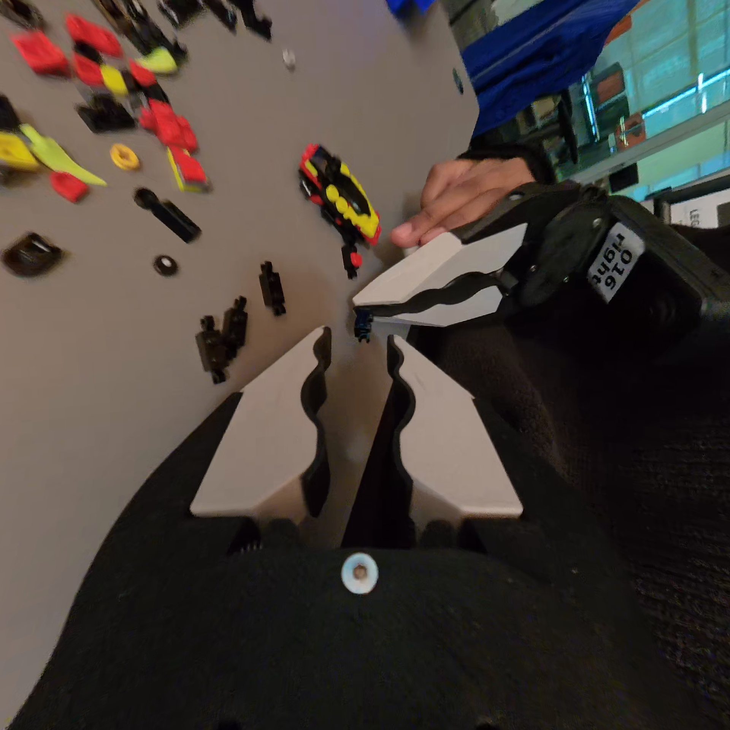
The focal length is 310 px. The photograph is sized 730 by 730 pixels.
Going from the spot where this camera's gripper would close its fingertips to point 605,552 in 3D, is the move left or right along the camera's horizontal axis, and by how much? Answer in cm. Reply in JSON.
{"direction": "right", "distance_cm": 4.5}

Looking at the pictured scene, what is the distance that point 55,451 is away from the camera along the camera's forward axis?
0.306ft

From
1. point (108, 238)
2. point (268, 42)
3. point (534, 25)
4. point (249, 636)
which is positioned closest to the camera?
point (249, 636)

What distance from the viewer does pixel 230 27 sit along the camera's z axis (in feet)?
0.536

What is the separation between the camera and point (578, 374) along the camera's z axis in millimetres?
211

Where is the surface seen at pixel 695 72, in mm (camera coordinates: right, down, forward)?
(4127, -3652, 3828)

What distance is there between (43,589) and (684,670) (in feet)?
0.731

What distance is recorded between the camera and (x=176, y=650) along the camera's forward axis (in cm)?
4.2

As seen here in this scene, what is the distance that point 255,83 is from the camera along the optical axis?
0.565ft

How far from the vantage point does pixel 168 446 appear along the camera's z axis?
4.53 inches

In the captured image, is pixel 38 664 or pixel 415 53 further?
pixel 415 53

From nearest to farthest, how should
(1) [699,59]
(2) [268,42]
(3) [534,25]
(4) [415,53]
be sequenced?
1. (2) [268,42]
2. (4) [415,53]
3. (3) [534,25]
4. (1) [699,59]

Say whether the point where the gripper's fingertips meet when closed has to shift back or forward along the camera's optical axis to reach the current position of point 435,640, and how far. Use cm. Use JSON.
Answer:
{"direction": "back", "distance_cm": 10.9}

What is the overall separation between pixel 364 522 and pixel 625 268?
0.213 meters

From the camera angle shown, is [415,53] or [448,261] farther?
[415,53]

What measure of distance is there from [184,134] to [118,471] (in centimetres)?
14.0

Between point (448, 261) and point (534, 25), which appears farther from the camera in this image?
point (534, 25)

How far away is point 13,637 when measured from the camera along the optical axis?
3.23 inches

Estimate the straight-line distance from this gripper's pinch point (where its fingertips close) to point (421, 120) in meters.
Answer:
0.317

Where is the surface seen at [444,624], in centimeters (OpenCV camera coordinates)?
(1.2, 3.8, 4.5)

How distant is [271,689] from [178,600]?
19 millimetres

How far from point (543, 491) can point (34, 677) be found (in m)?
0.142

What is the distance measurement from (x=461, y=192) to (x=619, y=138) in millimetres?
6208

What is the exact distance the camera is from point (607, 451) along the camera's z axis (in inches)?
6.94

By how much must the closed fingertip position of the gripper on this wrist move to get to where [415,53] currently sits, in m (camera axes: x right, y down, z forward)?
(0.058, -0.342, 0.197)

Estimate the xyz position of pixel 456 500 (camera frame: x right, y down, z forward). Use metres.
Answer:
(0.019, 0.029, 0.065)

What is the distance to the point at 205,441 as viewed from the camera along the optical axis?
0.079 meters
